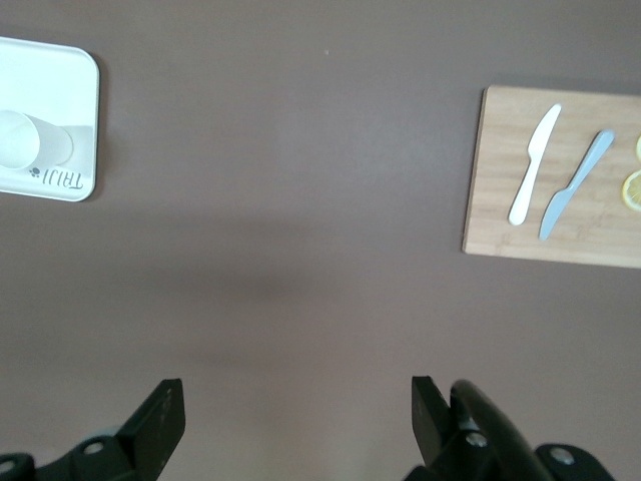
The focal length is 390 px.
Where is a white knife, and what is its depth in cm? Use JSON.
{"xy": [542, 134], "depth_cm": 54.0}
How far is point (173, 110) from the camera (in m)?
0.567
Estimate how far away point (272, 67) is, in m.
0.554
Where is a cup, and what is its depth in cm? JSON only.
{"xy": [32, 142], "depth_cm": 54.8}
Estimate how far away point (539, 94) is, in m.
0.535
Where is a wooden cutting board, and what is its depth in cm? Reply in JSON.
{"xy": [597, 230], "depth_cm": 56.0}
